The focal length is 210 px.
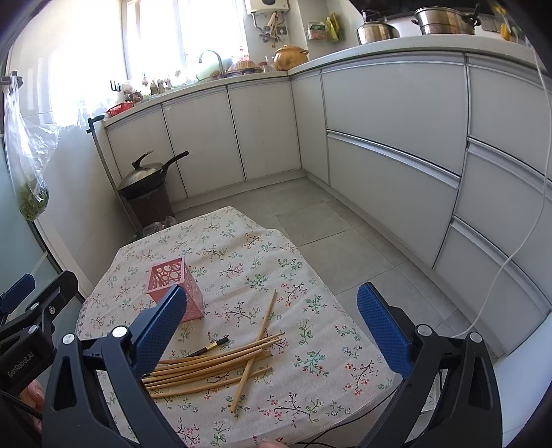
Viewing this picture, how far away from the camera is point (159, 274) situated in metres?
0.36

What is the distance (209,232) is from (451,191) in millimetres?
689

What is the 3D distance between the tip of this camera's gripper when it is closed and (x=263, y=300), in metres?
0.27

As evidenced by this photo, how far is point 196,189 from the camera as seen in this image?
131.4 cm

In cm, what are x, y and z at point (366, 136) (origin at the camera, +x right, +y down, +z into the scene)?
(35.6, -34.4, 69.6)

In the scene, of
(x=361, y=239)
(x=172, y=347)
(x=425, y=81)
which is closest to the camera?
(x=172, y=347)

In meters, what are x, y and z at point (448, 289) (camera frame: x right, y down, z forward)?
(0.592, 0.209, 0.508)

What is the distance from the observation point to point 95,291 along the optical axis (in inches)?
17.30

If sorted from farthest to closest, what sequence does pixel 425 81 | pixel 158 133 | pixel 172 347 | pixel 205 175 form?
pixel 205 175
pixel 158 133
pixel 425 81
pixel 172 347

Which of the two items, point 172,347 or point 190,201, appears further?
point 190,201

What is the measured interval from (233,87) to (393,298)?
1.32m

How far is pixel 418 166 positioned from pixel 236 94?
1.06 metres

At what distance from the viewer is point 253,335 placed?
32.0cm

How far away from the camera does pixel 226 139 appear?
1202 mm

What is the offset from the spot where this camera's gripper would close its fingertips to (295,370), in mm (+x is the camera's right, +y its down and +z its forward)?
(32, 172, 129)

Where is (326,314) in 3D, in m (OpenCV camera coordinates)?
(0.092, 0.147, 0.333)

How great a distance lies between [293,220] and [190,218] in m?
0.64

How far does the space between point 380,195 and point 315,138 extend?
0.55 metres

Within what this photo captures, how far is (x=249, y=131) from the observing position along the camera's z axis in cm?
122.1

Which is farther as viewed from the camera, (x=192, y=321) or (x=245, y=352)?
(x=192, y=321)

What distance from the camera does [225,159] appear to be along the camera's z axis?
1271 mm

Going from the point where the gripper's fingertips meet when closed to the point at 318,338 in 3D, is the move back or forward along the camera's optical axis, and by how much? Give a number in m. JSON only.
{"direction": "forward", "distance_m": 0.170}

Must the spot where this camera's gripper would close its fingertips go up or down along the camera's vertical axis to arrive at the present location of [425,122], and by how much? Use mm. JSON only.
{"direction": "up", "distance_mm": 326}

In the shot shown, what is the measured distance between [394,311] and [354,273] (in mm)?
700

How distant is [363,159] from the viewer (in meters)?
0.77

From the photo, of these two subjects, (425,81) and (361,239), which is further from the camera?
(361,239)

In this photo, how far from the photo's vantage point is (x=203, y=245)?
21.28 inches
